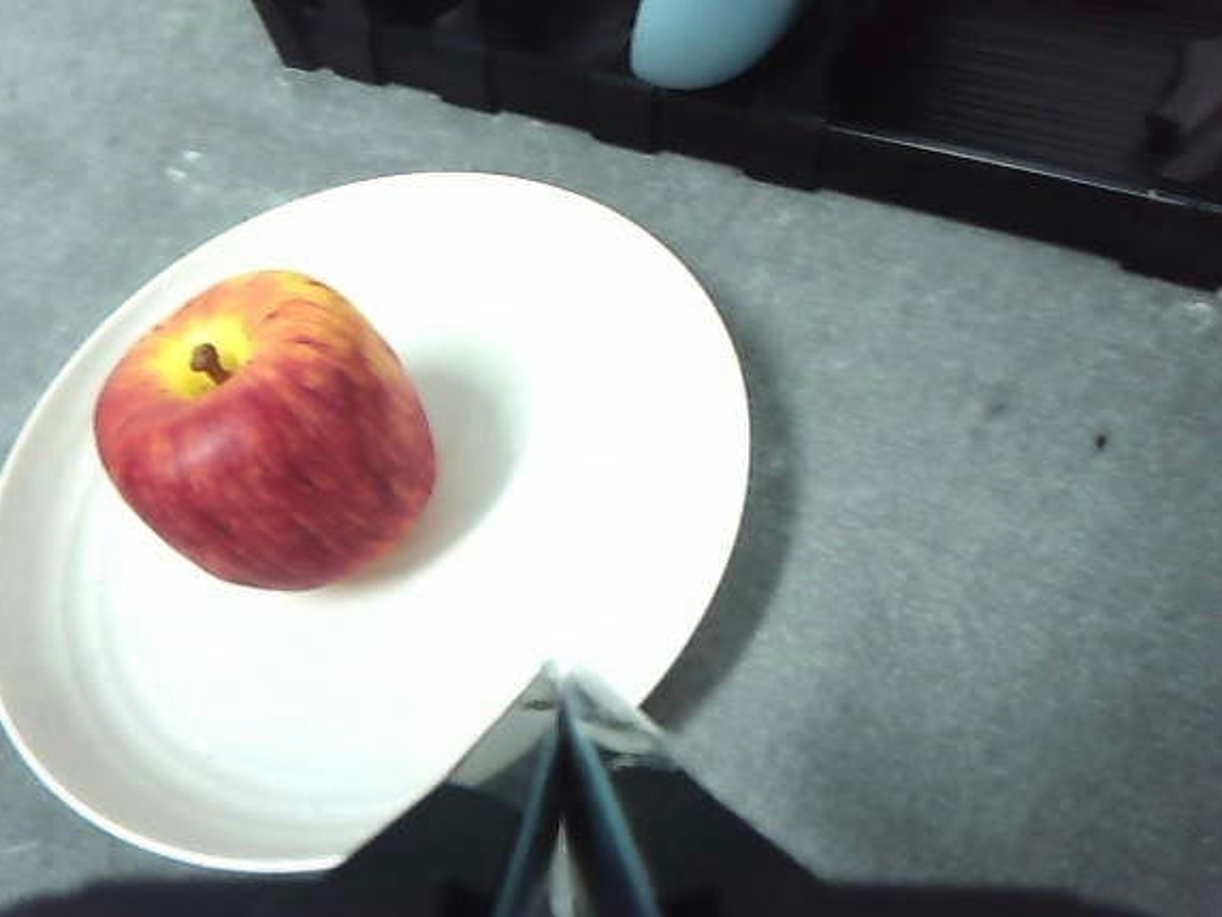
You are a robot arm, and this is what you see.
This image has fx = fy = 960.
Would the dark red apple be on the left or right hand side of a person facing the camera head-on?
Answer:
Right.
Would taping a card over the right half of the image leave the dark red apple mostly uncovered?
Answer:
Yes.
